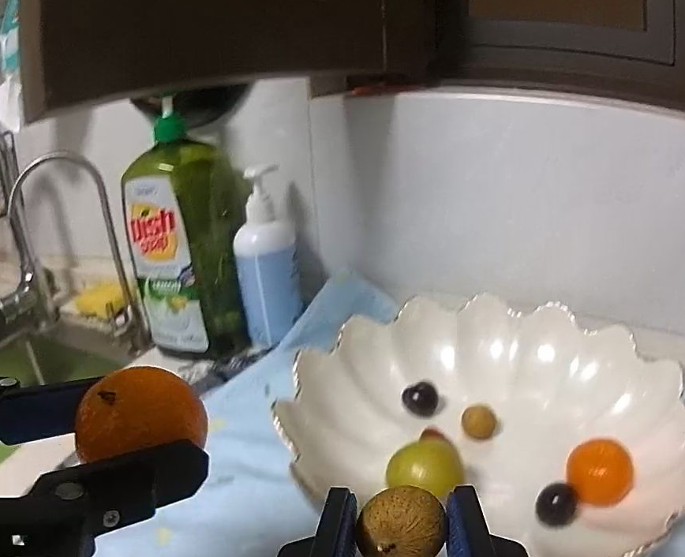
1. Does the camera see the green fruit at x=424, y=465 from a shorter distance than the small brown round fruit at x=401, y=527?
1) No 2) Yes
1
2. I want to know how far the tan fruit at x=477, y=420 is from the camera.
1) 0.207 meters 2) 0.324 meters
2
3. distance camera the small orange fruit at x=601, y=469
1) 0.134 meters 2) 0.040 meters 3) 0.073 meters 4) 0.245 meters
4
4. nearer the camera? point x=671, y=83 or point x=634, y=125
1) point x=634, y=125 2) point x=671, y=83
1
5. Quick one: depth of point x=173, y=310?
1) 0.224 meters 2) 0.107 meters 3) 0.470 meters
3
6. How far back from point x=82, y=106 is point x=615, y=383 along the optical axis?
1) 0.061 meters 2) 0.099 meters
2
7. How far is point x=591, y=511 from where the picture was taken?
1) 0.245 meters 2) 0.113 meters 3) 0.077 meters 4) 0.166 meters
1
